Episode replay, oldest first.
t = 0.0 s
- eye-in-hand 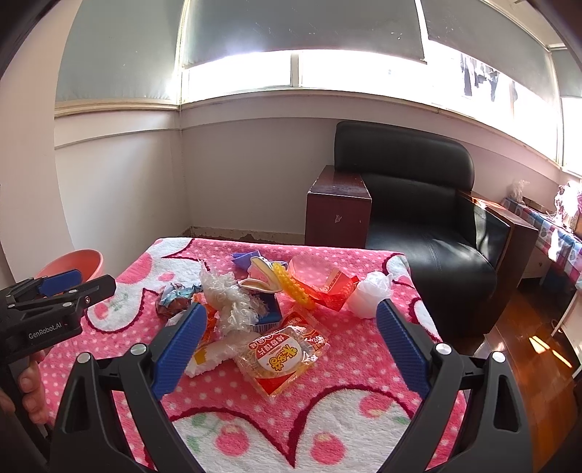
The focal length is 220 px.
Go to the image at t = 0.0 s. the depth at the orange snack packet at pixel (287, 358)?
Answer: 180 millimetres.
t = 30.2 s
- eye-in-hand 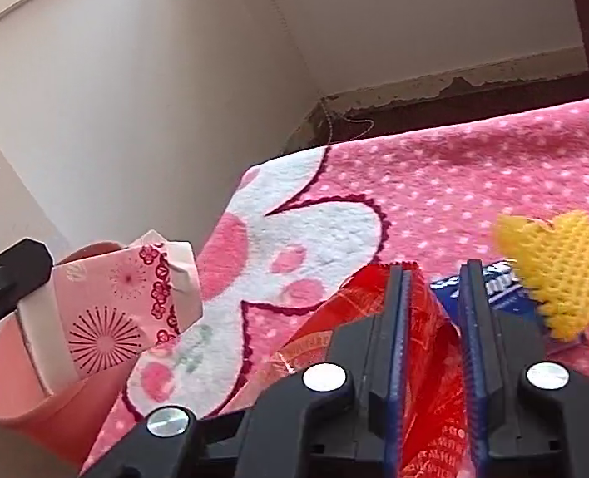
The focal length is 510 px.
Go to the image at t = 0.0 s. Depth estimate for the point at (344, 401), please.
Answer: 170 millimetres.
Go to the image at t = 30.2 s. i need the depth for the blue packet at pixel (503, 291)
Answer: 214 millimetres.
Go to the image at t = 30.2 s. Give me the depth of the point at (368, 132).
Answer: 1519 millimetres.
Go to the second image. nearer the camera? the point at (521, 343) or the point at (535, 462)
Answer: The point at (535, 462).
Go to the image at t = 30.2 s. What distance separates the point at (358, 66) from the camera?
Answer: 1525 millimetres.
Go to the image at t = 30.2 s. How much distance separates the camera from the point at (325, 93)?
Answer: 1666 millimetres.
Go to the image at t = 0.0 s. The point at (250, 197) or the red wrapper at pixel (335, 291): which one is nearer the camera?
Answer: The red wrapper at pixel (335, 291).
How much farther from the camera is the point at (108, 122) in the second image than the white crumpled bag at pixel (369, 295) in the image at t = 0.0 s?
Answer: 827 millimetres.
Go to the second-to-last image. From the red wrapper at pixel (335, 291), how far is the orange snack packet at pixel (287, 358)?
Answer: 93 millimetres.
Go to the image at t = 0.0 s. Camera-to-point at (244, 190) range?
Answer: 1410 millimetres.
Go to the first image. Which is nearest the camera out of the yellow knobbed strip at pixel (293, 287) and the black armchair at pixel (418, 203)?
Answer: The yellow knobbed strip.
